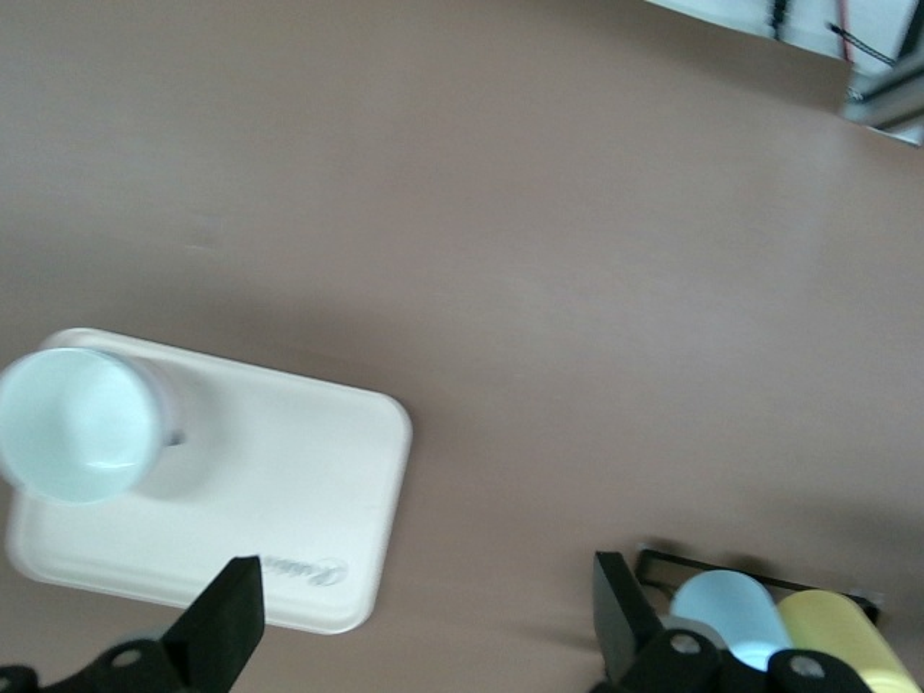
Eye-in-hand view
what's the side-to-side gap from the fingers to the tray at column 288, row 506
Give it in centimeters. 14.5 left
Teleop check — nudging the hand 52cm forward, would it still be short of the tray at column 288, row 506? No.
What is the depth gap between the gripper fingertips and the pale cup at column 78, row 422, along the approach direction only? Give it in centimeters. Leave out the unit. 28.8
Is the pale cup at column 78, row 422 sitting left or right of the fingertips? left
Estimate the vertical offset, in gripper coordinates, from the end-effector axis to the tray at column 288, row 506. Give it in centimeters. 9.9 down
